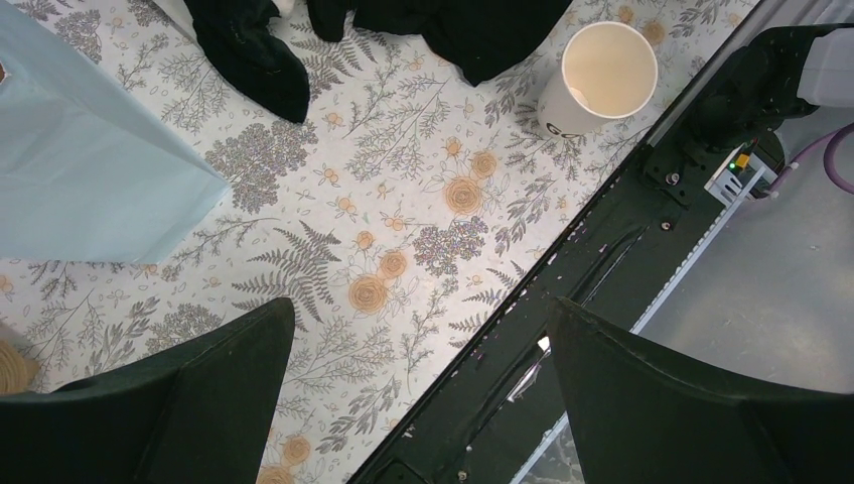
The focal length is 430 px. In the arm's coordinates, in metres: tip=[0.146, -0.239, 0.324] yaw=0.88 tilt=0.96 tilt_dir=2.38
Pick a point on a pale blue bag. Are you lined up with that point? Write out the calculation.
Pale blue bag: at (111, 189)
Going straight down, the gripper lands at: (397, 289)
Offset right in the picture: about -0.205 m
Offset up in the picture: about 0.072 m
Picture right, in the arm's axes = (cos(yaw), sin(yaw)) = (cos(0.88), sin(0.88)) = (0.637, 0.771)
Picture up, in the arm's axes = (-sin(yaw), cos(yaw)) = (-0.771, 0.637)
Move = offset right * picture right + offset up * picture up = -0.205 * (0.637, 0.771) + 0.072 * (-0.771, 0.637) = (-0.186, -0.112) m
Target = tip + move = (0.146, -0.239) + (-0.186, -0.112) = (-0.040, -0.351) m
Length of the move = sqrt((-0.186)^2 + (-0.112)^2) = 0.217 m
Lined up (within 0.02 m)? 0.217 >= 0.02, so no
